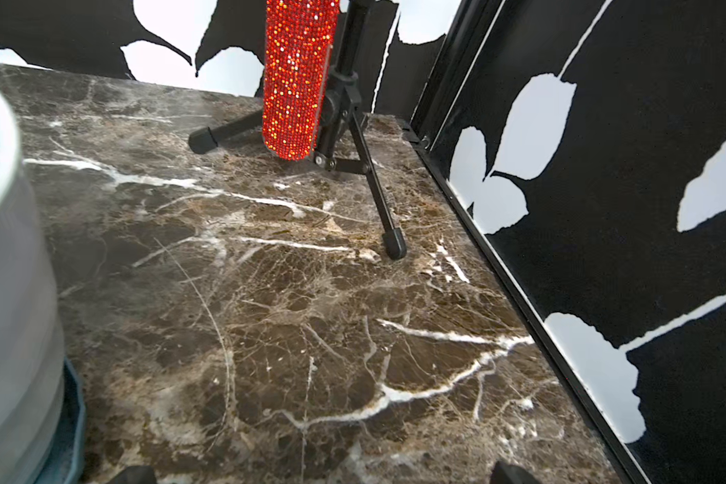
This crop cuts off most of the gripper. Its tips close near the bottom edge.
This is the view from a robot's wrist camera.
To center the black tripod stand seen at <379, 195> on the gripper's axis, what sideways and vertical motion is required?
right by 4.4 centimeters, up by 2.6 centimeters
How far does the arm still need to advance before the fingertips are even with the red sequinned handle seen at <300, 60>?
~15.9 centimeters
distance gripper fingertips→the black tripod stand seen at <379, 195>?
~20.3 centimeters
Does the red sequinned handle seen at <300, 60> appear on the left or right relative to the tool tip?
left
